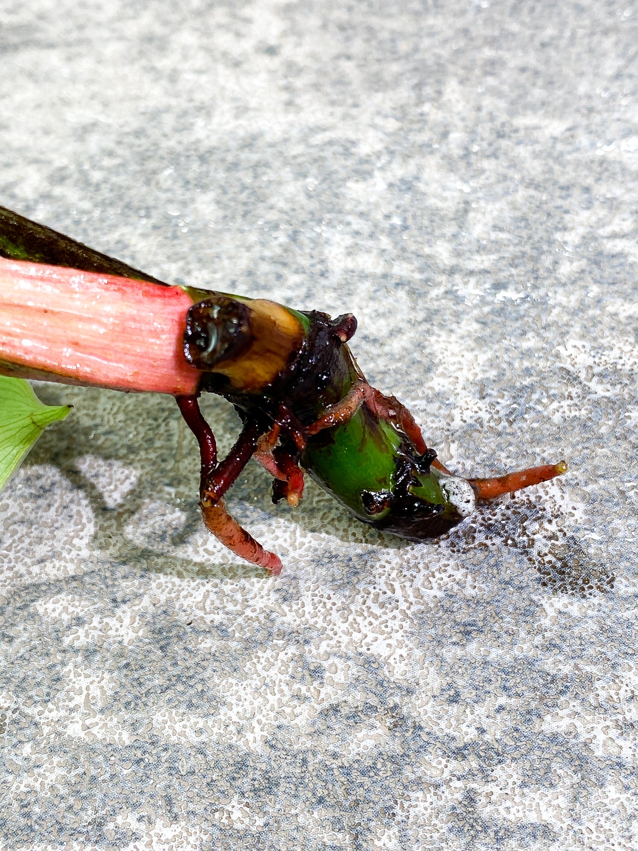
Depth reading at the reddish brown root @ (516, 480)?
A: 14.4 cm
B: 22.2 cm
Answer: B
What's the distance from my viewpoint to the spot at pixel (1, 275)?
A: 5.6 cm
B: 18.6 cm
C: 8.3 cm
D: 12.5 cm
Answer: B
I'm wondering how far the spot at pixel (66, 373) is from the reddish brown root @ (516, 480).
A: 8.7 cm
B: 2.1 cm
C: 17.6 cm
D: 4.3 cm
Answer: A
